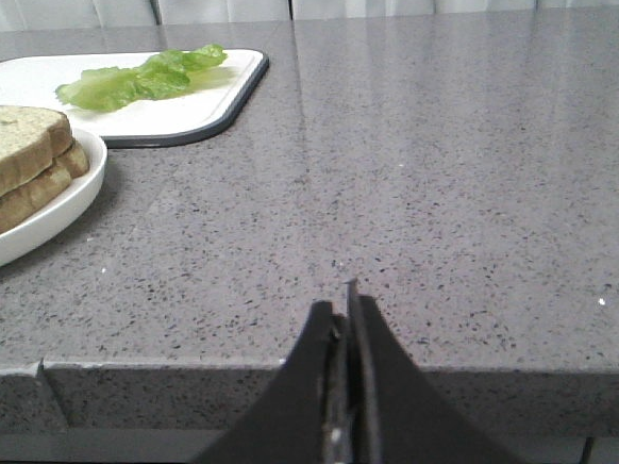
Q: If you stood in front of the camera facing into its lens, which hand would be on the side of the lettuce: left or right?
A: right
B: left
A: A
Q: With the camera turning leftward, would whatever is at the centre of the current view leave the shot later or earlier than the plate seen at (63, 211)?
A: later
B: earlier
A: B
